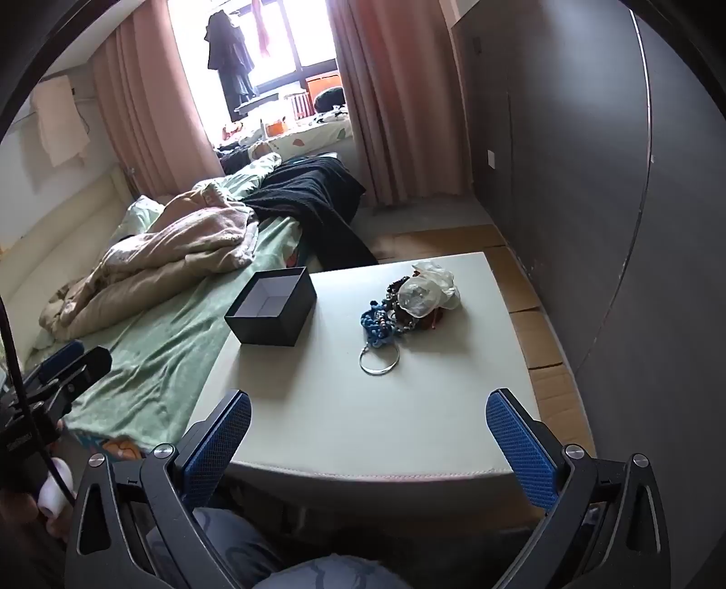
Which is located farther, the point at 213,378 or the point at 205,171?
the point at 205,171

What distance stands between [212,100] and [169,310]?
2.144 meters

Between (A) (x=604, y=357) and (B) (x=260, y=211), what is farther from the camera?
(B) (x=260, y=211)

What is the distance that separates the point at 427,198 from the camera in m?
1.686

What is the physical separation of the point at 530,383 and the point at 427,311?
15.0 centimetres

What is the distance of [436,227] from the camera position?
1407mm

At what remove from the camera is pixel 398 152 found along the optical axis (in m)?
1.426

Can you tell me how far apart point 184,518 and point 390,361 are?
0.296 metres

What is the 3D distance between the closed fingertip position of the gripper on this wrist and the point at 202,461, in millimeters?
82

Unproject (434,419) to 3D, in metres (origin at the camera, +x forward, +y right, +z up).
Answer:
(0.259, 0.067, -0.108)

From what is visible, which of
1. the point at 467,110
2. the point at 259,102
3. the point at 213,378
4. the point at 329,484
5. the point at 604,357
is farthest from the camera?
the point at 259,102

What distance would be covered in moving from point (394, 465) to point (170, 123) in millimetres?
2247

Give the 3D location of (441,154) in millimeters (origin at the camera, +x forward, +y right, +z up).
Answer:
(1409, 437, 919)

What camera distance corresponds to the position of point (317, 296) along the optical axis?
1.479 ft

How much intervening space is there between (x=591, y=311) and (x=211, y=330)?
86.0 centimetres

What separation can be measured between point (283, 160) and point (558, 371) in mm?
1840

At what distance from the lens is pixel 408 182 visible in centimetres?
157.0

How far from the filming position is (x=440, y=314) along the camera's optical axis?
1.159 ft

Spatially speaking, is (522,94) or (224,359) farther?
(522,94)

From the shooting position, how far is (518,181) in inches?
34.85

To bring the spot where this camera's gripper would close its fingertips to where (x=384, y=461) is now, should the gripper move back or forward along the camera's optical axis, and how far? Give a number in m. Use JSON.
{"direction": "forward", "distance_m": 0.107}

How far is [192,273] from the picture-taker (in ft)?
1.852

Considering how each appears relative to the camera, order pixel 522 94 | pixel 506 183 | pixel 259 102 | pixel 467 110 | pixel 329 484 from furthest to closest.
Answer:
pixel 259 102, pixel 467 110, pixel 506 183, pixel 522 94, pixel 329 484

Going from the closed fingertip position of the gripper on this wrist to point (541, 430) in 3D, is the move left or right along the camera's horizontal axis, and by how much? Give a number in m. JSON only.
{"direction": "right", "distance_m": 0.056}

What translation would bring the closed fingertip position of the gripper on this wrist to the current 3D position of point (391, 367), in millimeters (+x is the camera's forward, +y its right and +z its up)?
(190, 28, -28)

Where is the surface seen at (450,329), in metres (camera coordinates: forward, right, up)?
(0.339, 0.105, -0.022)

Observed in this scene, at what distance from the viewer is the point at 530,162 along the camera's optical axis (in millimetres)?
740
